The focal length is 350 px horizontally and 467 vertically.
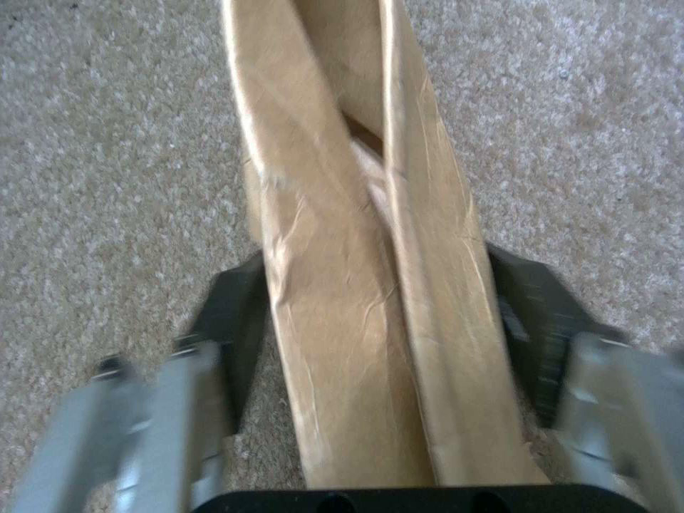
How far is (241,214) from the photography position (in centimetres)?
14.5

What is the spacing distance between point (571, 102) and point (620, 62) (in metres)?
0.027

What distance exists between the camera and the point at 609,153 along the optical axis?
145mm

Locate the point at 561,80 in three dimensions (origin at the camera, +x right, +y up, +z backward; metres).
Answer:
(0.094, 0.057, -0.149)

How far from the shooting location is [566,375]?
86 millimetres

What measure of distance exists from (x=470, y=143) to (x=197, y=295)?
123 mm

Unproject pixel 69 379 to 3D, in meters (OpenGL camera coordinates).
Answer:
(-0.110, -0.037, -0.137)

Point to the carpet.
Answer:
(107, 143)

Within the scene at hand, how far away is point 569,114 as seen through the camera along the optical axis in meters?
0.147

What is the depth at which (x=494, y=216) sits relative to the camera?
14.2cm

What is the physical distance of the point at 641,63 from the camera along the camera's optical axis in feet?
0.491

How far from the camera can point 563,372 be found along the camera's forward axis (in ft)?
0.287

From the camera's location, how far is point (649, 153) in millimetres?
144
